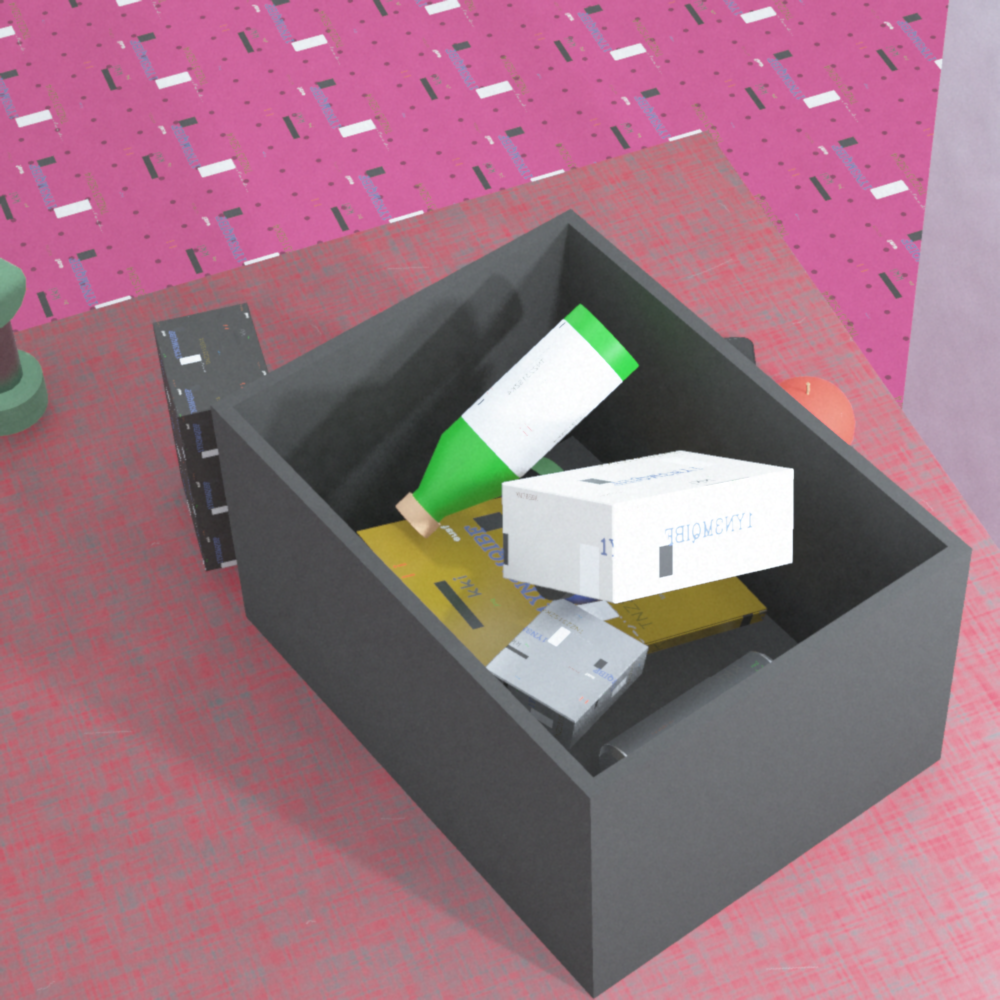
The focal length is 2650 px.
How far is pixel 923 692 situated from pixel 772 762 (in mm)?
136

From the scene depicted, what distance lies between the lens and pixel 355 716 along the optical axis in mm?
1804

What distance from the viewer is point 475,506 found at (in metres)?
1.82

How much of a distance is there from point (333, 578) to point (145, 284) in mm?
1453

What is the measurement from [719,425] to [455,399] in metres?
0.20

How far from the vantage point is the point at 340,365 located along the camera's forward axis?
177.9 cm

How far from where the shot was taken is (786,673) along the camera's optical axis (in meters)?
1.58

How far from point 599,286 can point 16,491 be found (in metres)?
0.48

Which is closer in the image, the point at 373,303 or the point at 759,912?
the point at 759,912

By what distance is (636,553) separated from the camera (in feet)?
5.18

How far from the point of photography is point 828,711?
1645 mm

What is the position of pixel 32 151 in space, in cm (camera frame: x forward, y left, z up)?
(325.4, 57.3, 42.7)

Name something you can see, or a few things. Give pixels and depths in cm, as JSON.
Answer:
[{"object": "bottle", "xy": [519, 419], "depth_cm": 174.4}]

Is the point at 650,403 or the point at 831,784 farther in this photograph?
the point at 650,403

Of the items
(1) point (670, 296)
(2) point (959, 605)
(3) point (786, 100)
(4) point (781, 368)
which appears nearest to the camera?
(2) point (959, 605)

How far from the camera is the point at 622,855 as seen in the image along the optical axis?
1587mm

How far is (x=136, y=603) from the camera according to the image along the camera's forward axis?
1913mm

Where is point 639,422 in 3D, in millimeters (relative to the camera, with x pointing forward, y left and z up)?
(1900, -100, 55)
